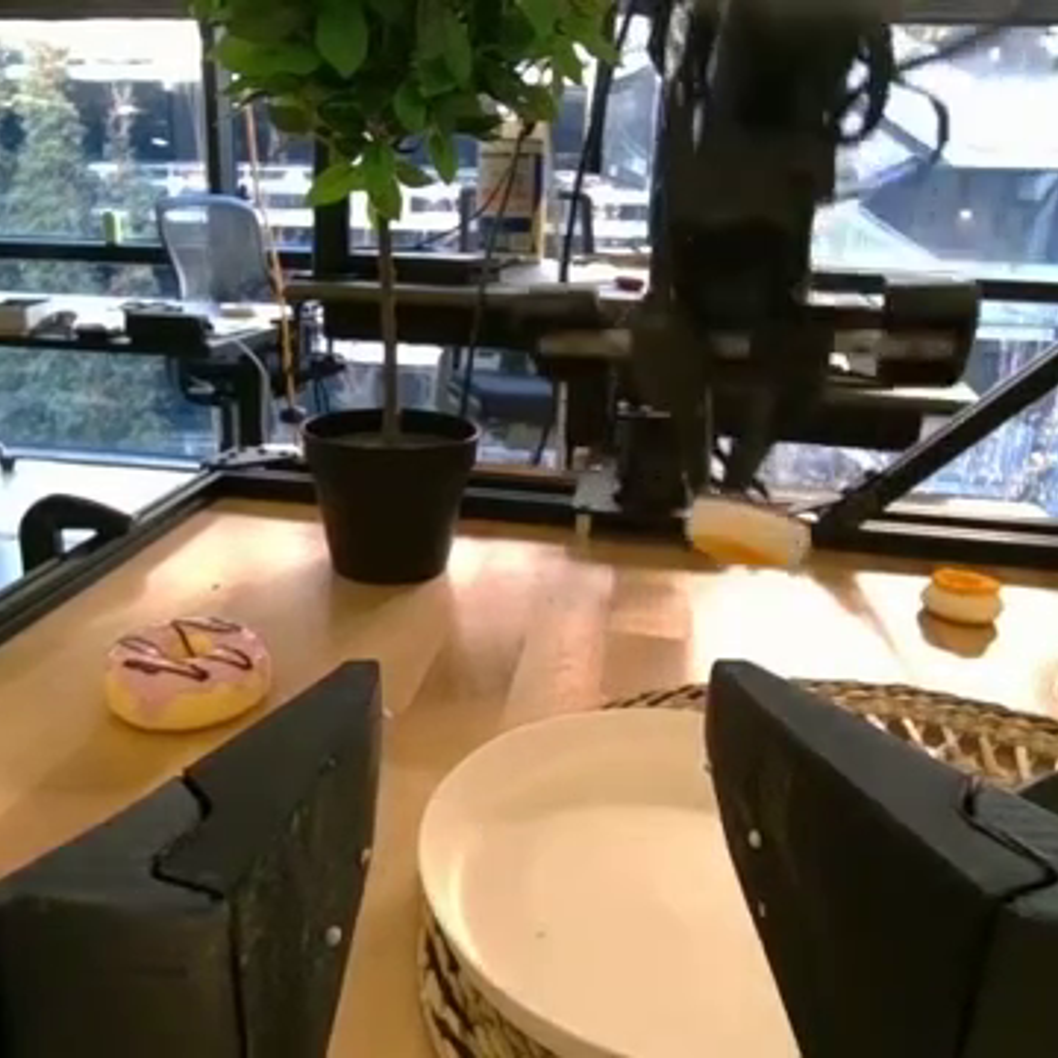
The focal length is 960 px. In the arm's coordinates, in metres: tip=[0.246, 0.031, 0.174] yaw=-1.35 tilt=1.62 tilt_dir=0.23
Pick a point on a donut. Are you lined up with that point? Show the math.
Donut: pixel (186, 665)
Where the gripper would land if lowered straight down: below the image
Gap right in the image ≈ -0.135 m
Gap up in the image ≈ 0.300 m
Image right, in the arm's axes = (cos(yaw), sin(yaw)) = (cos(-1.35), sin(-1.35)) = (0.219, -0.976)
Image up, in the arm's axes = (-sin(yaw), cos(yaw)) = (0.976, 0.219)
Move = gap right * image right + gap up * image up = -0.135 * (0.219, -0.976) + 0.300 * (0.976, 0.219) = (0.263, 0.197) m
New position = tip + move = (0.246, 0.031) + (0.263, 0.197) = (0.509, 0.228) m
Length of the move = sqrt(0.263^2 + 0.197^2) = 0.329 m
Lined up (within 0.02 m)? 0.329 >= 0.02, so no
